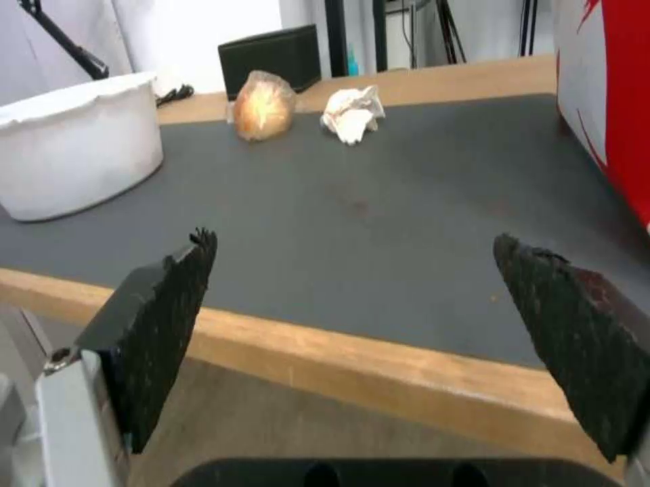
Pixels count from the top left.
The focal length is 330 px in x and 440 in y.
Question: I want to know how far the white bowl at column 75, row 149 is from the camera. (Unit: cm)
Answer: 36.4 cm

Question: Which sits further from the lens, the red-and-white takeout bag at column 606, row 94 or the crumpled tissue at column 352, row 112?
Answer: the crumpled tissue

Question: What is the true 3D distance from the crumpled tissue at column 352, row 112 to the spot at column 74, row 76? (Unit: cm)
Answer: 105.4 cm

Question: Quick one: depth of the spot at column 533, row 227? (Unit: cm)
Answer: 24.2 cm

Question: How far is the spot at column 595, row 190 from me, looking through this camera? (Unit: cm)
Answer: 26.2 cm

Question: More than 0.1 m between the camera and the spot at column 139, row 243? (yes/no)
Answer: yes

